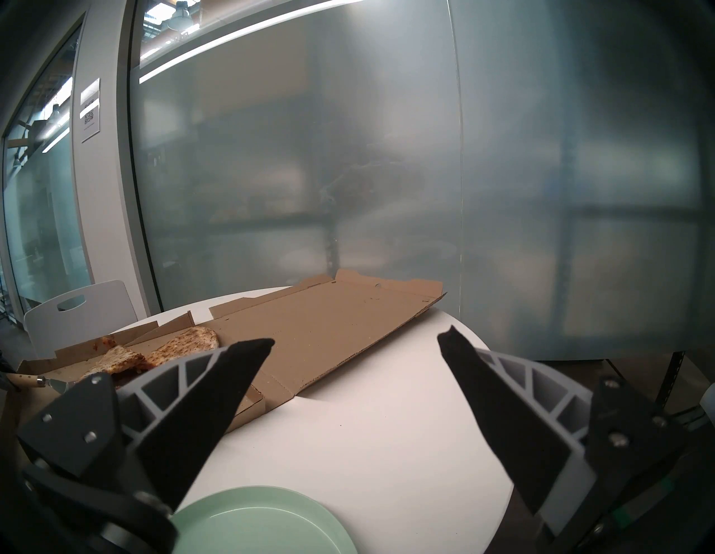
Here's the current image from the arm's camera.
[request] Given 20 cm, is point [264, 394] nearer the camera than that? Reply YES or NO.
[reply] NO
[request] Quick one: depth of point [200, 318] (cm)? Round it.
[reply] 69 cm
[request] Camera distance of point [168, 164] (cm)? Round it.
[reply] 103 cm
